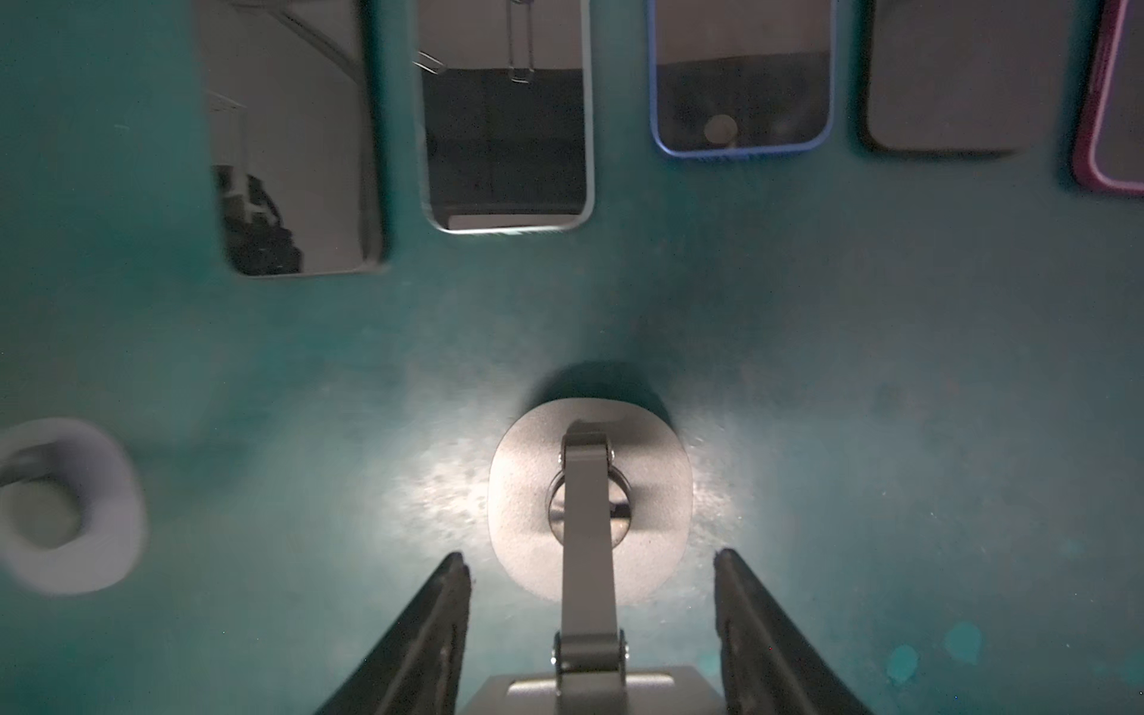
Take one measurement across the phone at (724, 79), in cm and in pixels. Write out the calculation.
Physical size ≈ 7.3 cm
Opposite edges: (650, 79), (833, 79)
Apparent size = 833 - 650 = 183 px
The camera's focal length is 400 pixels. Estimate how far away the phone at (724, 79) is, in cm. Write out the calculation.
Depth = focal length · physical size / apparent size = 400 · 7.3 / 183 = 16.0 cm
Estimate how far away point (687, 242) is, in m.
0.17
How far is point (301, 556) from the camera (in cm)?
19.6
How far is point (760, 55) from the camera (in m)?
0.16
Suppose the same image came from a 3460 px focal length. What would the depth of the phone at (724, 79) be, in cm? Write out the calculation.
Depth = focal length · physical size / apparent size = 3460 · 7.3 / 183 = 138.0 cm
